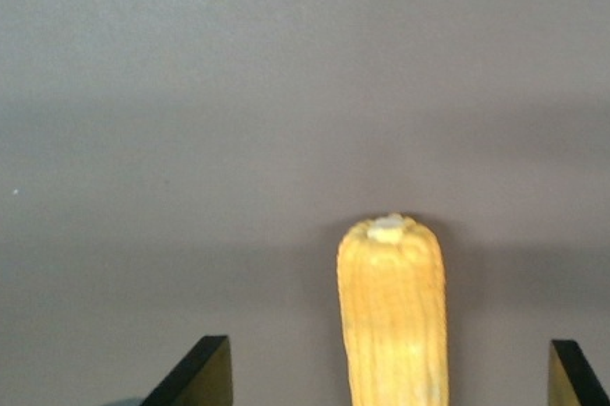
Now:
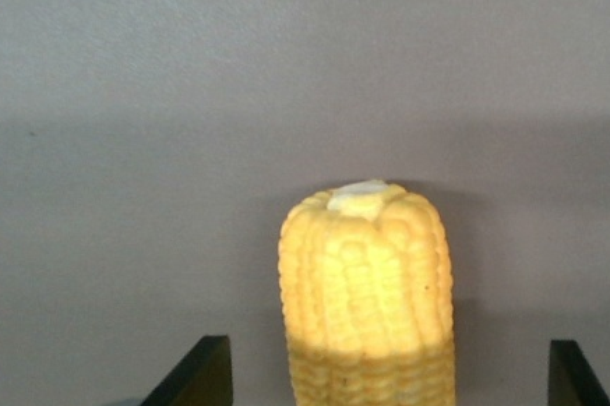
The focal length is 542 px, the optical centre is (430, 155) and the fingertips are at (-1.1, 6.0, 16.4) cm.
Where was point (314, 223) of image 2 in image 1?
[361, 247]
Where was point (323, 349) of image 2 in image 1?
[368, 350]
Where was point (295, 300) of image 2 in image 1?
[349, 304]
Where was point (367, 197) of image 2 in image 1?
[392, 229]
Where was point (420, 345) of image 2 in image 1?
[428, 348]
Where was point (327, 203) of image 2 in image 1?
[366, 232]
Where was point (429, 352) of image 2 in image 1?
[432, 355]
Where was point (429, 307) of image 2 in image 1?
[433, 314]
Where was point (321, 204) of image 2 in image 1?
[363, 233]
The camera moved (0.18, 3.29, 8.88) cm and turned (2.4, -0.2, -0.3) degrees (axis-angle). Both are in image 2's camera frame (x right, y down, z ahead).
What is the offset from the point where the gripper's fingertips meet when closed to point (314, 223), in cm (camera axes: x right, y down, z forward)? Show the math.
In image 1: (361, 247)
Lens distortion: small
Corrected for the turn = (361, 247) rotated by (-2.4, 0.2, 0.3) degrees = (362, 270)
Shift in x = 362 − 314 = 48 px
Pixels from centre = 362 − 430 = -68 px
Depth = (focal length × move right − pixels from centre × move ahead) ÷ shift = (542 × 0.18 − (-68) × 8.88) ÷ 48 = (97.56 − (-603.84)) ÷ 48 = 701.4 ÷ 48 = 14.6 cm
Right of the camera = (x − centre x) × depth ÷ focal length = (314 − 430) × 14.6 ÷ 542 = -3.1 cm
Down from the camera = (y − centre y) × depth ÷ focal length = (223 − 155) × 14.6 ÷ 542 = 1.8 cm
From the fingertips = (right, down, depth) − fingertips = (-3.1, 1.8, 14.6) − (-1.1, 6.0, 16.4) = (-2.0, -4.2, -1.8) cm
Would closing now pinch that exact spot? no
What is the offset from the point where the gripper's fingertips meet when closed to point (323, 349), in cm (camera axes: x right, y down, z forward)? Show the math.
In image 1: (368, 350)
Lens distortion: small
Corrected for the turn = (368, 350) rotated by (-2.4, 0.2, 0.3) degrees = (368, 376)
Shift in x = 368 − 323 = 45 px
Pixels from centre = 368 − 430 = -62 px
Depth = (focal length × move right − pixels from centre × move ahead) ÷ shift = (542 × 0.18 − (-62) × 8.88) ÷ 45 = (97.56 − (-550.56)) ÷ 45 = 648.12 ÷ 45 = 14.4 cm
Right of the camera = (x − centre x) × depth ÷ focal length = (323 − 430) × 14.4 ÷ 542 = -2.8 cm
Down from the camera = (y − centre y) × depth ÷ focal length = (349 − 155) × 14.4 ÷ 542 = 5.2 cm
From the fingertips = (right, down, depth) − fingertips = (-2.8, 5.2, 14.4) − (-1.1, 6.0, 16.4) = (-1.7, -0.8, -2.0) cm
Would closing now pinch that exact spot? maybe
